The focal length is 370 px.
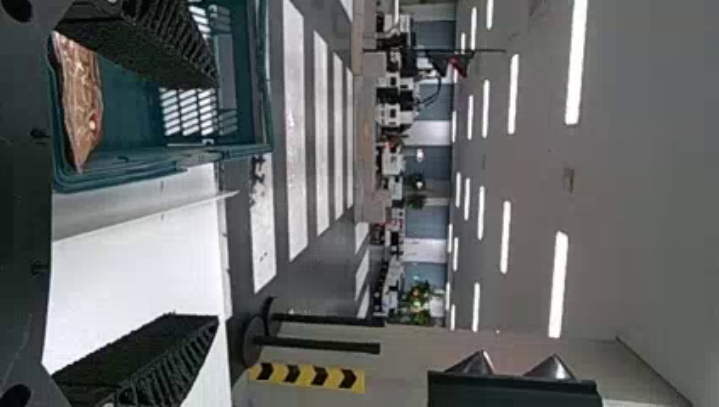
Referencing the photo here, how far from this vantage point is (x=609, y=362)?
2.536 metres

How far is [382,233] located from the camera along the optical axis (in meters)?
10.620

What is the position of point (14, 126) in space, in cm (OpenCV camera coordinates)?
(-11.0, -2.4, 11.7)

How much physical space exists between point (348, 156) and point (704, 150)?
453.0 centimetres

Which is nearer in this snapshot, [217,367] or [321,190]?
[217,367]

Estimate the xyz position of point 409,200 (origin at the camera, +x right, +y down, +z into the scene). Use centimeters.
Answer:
(190.9, -3.2, 1412.8)

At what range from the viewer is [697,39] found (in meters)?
2.148

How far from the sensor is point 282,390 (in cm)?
244.9

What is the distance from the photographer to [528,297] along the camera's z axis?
5026 millimetres

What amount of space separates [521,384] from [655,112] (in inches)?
84.06

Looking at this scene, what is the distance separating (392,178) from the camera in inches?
426.30

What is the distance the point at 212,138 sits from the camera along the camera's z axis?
0.472 metres

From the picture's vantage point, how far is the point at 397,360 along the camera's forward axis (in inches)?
101.80

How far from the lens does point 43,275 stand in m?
0.119

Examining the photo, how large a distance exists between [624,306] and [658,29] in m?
1.999

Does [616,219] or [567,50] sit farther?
[567,50]

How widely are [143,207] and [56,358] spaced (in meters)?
0.190

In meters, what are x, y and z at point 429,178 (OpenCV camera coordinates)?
(2.680, -0.876, 14.075)

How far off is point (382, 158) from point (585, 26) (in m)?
5.987

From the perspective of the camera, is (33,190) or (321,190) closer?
(33,190)

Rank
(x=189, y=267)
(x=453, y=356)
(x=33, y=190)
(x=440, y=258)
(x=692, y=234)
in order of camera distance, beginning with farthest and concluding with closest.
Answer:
1. (x=440, y=258)
2. (x=453, y=356)
3. (x=692, y=234)
4. (x=189, y=267)
5. (x=33, y=190)

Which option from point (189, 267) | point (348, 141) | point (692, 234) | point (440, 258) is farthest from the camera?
point (440, 258)

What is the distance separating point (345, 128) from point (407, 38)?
14.742 feet
